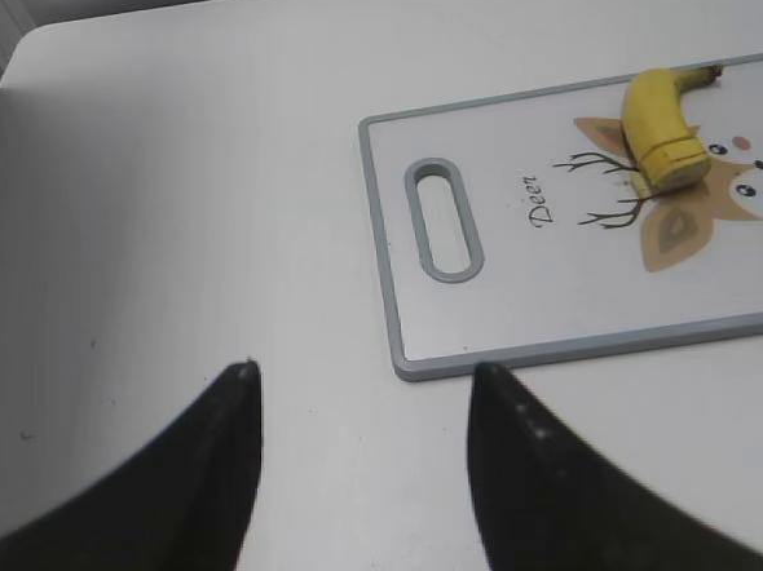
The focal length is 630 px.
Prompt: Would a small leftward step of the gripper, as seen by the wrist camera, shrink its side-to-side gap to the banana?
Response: No

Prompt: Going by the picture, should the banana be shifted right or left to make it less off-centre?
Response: Left

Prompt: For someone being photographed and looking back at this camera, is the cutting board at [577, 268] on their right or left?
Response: Left

